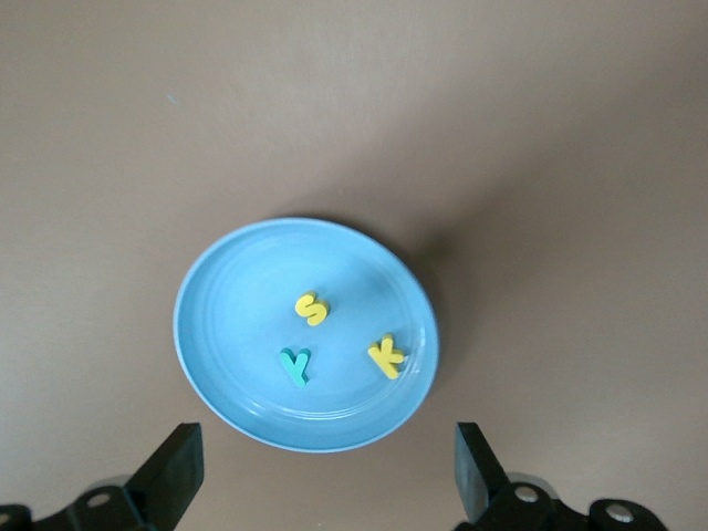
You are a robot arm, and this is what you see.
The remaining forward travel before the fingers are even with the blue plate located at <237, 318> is 17 cm.
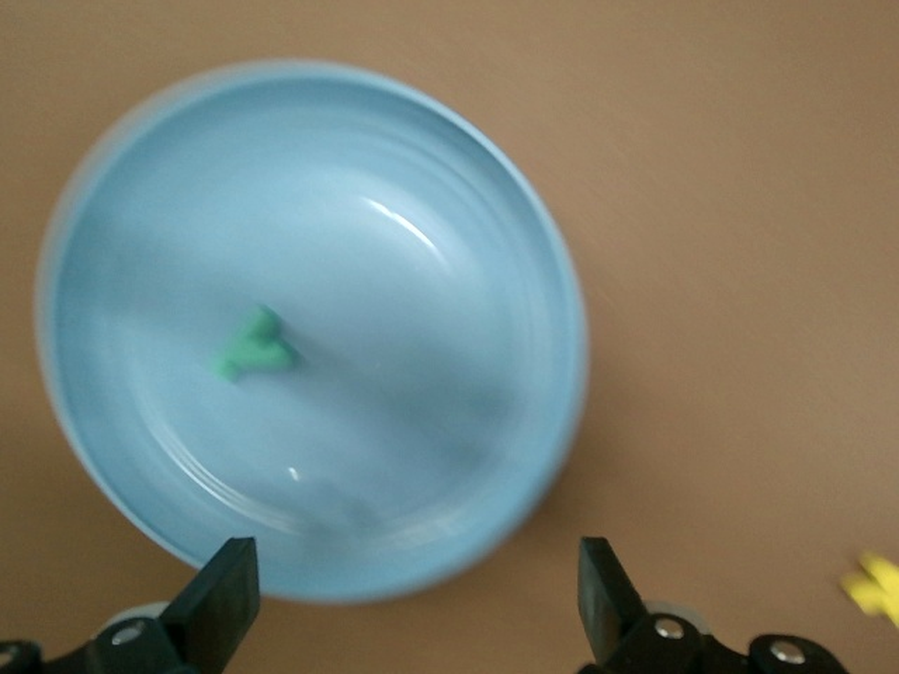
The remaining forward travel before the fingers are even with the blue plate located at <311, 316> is 6 cm.
